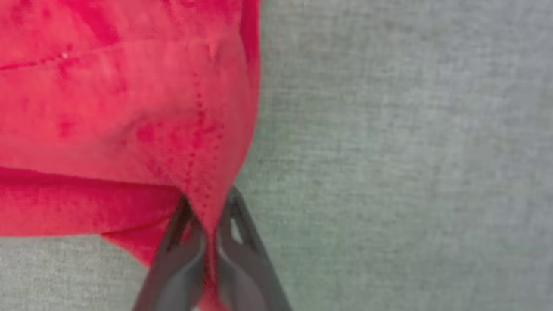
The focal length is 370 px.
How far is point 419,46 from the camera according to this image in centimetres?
11.0

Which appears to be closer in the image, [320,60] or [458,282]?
[320,60]

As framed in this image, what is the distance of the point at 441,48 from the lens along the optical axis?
11.1 centimetres

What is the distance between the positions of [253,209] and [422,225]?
5.2 centimetres

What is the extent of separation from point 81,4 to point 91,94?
0.02 meters

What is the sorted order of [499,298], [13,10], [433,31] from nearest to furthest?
[13,10], [433,31], [499,298]

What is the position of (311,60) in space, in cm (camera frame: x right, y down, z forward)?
(0.9, -2.6, 10.5)

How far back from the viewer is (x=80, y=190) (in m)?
0.10

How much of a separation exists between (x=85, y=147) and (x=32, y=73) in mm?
25

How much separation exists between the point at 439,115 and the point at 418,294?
0.06 metres

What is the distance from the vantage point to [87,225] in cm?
10.1

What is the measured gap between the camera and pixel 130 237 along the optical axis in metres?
0.10

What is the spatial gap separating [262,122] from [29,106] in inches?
2.53

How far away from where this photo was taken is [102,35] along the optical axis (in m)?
0.09

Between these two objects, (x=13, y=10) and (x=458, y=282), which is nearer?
(x=13, y=10)

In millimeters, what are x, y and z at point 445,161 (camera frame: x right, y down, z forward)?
(48, 2, 118)

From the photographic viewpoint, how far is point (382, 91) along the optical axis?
0.11 m

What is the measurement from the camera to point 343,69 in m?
0.11

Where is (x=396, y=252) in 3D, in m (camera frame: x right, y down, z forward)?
(0.037, 0.030, 0.121)

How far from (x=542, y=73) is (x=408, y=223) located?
0.06 meters

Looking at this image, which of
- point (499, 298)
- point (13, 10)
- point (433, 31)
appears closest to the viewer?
point (13, 10)

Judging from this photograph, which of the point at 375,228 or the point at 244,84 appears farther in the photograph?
the point at 375,228

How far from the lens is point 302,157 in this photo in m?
0.11
